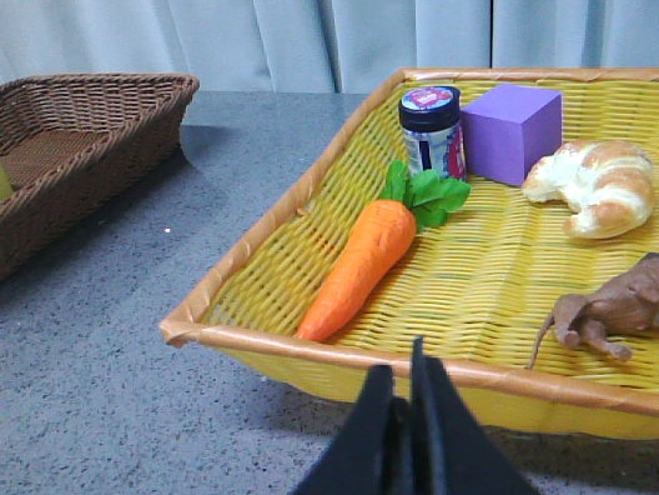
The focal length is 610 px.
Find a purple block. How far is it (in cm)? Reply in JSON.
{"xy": [511, 134], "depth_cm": 48.6}
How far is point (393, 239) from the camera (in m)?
0.411
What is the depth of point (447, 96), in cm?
47.5
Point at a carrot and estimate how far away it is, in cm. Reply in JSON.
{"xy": [363, 256], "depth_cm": 39.0}
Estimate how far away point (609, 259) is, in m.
0.420
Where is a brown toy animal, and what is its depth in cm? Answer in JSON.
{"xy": [630, 306], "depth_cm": 33.7}
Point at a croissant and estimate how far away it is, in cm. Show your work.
Location: (593, 185)
Edge pixels: (523, 192), (653, 188)
Size in pixels = sqrt((653 - 523)**2 + (192 - 188)**2) = 130 px
Real size ~ 9.5 cm
Distance from the camera = focal length * real size / size in pixels = 610 * 9.5 / 130 = 44.6 cm
